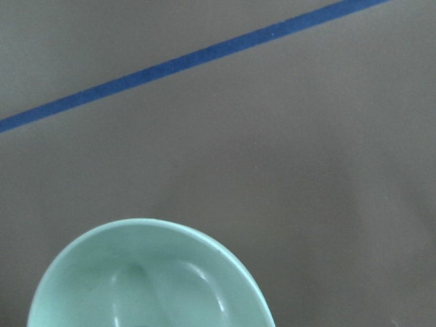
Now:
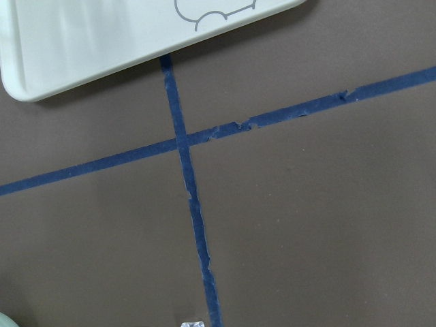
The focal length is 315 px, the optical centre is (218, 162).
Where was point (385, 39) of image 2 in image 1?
out of view
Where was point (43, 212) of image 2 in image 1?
[234, 92]
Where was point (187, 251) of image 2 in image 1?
out of view
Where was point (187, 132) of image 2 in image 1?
out of view
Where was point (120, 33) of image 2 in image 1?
out of view
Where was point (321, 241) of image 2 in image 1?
out of view
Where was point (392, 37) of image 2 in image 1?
out of view
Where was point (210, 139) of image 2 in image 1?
out of view
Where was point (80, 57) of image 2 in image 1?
out of view
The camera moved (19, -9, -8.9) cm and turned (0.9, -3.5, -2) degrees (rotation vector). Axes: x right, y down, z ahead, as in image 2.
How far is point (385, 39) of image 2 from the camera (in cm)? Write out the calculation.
Same point in image 1: out of view, so can't triangulate
Depth ≈ 22.6 cm
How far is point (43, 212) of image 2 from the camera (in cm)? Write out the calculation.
Same point in image 1: (234, 92)
Lens distortion: small
Without the rotation = (234, 92) rotated by (-0.9, 3.5, 2) degrees = (256, 98)
Disparity in x = 256 - 43 = 213 px
Pixels from centre = 256 - 218 = 38 px
Depth = (focal length · move right - pixels from centre · move ahead) / disparity = (315 · 19 - 38 · (-8.9)) / 213 = (5985 - (-338.2)) / 213 = 6323.2 / 213 = 29.7 cm
